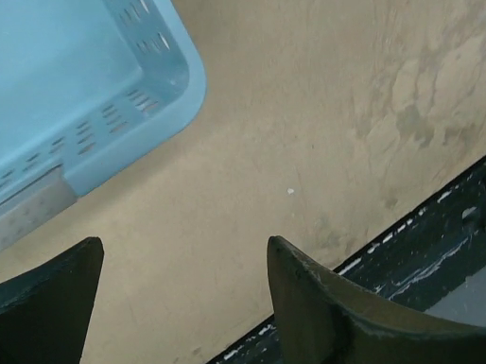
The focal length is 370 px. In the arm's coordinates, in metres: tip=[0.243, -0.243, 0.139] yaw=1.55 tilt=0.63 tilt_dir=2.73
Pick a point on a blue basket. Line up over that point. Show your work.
Blue basket: at (44, 61)
Where the gripper would land: (144, 174)
Offset right in the image ~ -0.059 m
Offset up in the image ~ 0.076 m
Image right, in the arm's axes = (cos(yaw), sin(yaw)) = (cos(1.55), sin(1.55)) = (0.021, 1.000)
Image up, in the arm's axes = (-sin(yaw), cos(yaw)) = (-1.000, 0.021)
Move = offset right * image right + offset up * image up = -0.059 * (0.021, 1.000) + 0.076 * (-1.000, 0.021) = (-0.077, -0.057) m
Goal = tip + move = (0.243, -0.243) + (-0.077, -0.057) = (0.166, -0.300) m
Distance to move = sqrt((-0.077)**2 + (-0.057)**2) = 0.096 m
Already lined up (within 0.02 m)? 0.096 >= 0.02, so no
